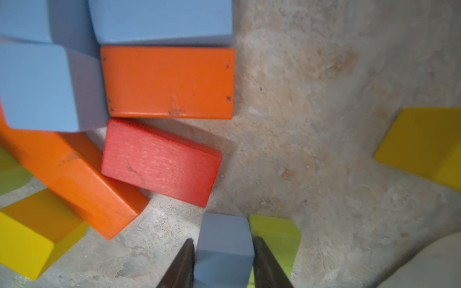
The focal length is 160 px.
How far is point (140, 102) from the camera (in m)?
0.080
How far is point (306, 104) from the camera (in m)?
0.092
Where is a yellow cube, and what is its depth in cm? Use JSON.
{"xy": [42, 228], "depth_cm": 8.4}
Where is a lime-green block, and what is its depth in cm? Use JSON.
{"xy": [281, 234], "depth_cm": 9.7}
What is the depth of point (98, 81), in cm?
7.7
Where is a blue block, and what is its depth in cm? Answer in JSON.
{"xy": [224, 254], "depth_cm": 8.0}
